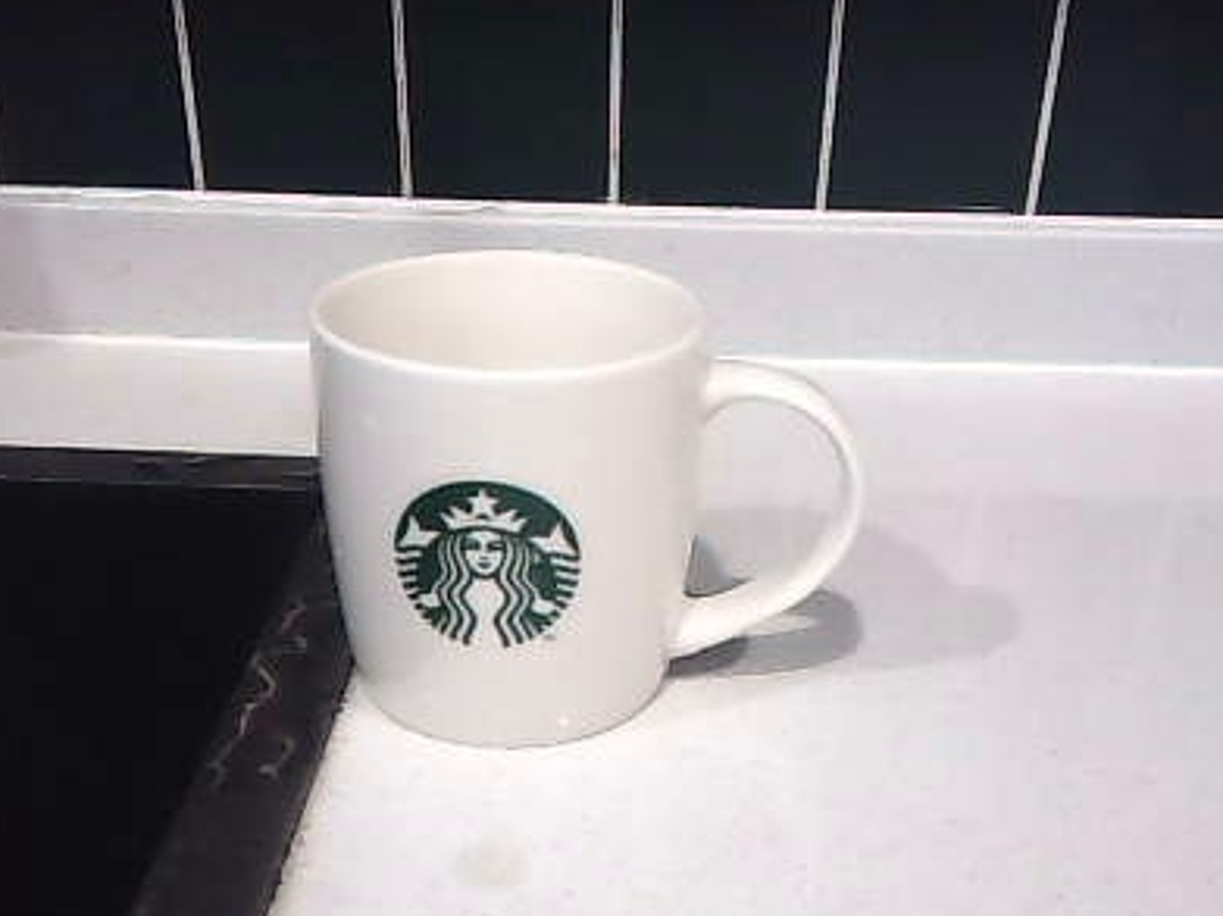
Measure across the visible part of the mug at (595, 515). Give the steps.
Real size ≈ 11.3 cm
Edges: (569, 254), (616, 721)
Size in the image = √((616 - 569)² + (721 - 254)²) = 469 px
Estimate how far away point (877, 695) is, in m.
0.34
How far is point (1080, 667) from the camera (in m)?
0.36
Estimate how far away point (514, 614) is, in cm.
30.0
